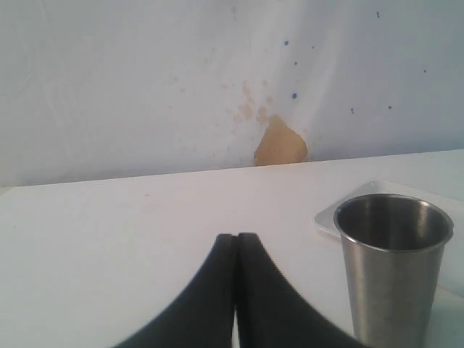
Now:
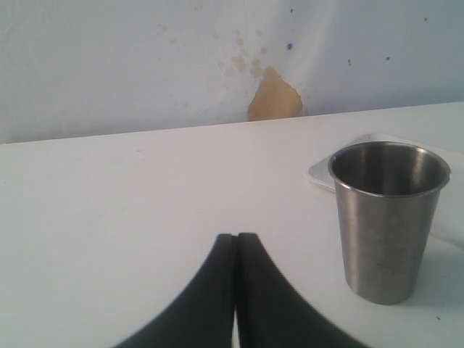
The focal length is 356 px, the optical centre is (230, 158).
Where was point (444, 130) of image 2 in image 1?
[448, 179]
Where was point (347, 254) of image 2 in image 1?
[355, 308]
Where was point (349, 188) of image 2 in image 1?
[355, 241]
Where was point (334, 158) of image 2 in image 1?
[339, 210]
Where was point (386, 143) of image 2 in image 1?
[389, 195]
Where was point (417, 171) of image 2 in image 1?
[421, 224]
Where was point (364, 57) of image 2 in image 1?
[366, 106]
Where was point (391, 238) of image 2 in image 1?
[398, 293]
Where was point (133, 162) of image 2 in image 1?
[140, 206]
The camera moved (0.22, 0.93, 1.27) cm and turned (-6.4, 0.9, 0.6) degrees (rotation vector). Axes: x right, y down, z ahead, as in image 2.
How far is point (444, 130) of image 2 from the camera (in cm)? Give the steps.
Match in image 1: (448, 179)
Lens distortion: small
Corrected for the turn = (448, 179) rotated by (6.4, -0.9, -0.6) degrees = (440, 137)
Shift in y = 137 − 130 = 7 px, too small to triangulate
Depth ≈ 59.5 cm
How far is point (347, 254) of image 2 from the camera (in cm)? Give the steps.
Match in image 1: (355, 308)
Lens distortion: small
Corrected for the turn = (355, 308) rotated by (6.4, -0.9, -0.6) degrees = (345, 261)
Shift in y = 261 − 254 = 7 px, too small to triangulate
Depth ≈ 31.4 cm
